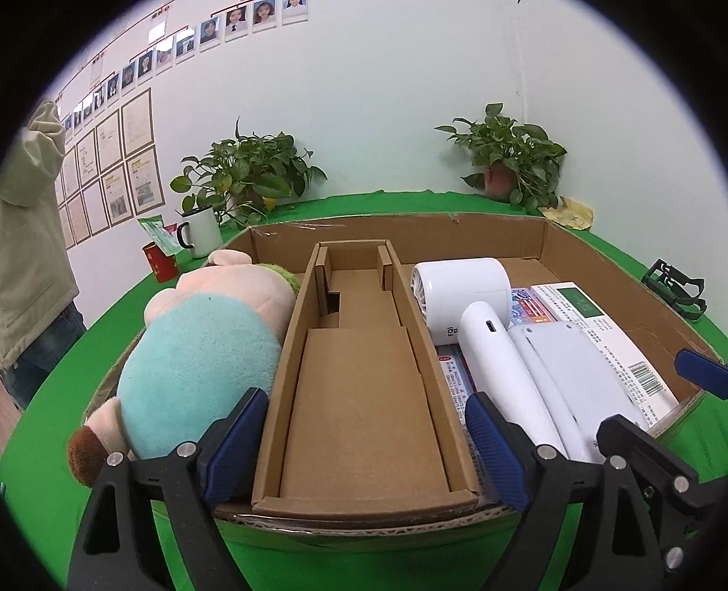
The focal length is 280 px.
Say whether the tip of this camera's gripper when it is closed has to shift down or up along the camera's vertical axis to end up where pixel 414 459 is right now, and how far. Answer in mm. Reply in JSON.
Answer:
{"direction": "down", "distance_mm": 26}

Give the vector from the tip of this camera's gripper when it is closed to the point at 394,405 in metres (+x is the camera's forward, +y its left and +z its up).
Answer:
(0.008, -0.015, -0.009)

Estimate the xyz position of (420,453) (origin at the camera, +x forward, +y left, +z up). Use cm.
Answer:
(11.3, -2.4, -5.9)

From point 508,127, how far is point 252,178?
967mm

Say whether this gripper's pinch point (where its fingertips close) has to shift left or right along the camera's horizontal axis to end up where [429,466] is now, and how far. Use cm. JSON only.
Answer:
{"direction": "right", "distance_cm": 2.8}

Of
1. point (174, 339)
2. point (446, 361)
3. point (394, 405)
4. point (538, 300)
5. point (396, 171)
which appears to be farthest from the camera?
point (396, 171)

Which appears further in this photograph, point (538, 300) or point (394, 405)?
point (538, 300)

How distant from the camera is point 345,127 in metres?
1.020

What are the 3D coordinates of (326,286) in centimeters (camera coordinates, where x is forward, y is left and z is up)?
(26.9, 3.7, 3.0)

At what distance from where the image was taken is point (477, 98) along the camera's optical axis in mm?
906

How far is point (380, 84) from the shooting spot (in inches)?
35.69

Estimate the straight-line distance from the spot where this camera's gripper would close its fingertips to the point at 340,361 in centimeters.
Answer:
4.6

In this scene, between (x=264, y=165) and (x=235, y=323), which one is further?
(x=264, y=165)

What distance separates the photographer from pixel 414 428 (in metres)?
0.126

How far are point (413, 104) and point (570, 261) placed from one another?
3.443 ft

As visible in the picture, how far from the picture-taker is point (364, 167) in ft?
3.673

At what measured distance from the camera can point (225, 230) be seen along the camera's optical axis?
2.833 ft

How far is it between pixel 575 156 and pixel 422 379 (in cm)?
106.3

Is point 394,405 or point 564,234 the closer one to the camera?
point 394,405

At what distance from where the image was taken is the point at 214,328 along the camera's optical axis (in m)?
0.129

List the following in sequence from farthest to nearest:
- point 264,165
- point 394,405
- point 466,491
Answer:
point 264,165 → point 394,405 → point 466,491

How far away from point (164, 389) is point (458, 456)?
0.123 meters

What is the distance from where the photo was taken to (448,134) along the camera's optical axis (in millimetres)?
1018

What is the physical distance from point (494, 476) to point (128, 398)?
5.83 inches

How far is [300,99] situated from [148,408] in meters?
1.322

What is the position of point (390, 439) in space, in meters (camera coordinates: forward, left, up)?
(0.120, -0.011, -0.055)

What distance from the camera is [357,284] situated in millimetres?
291
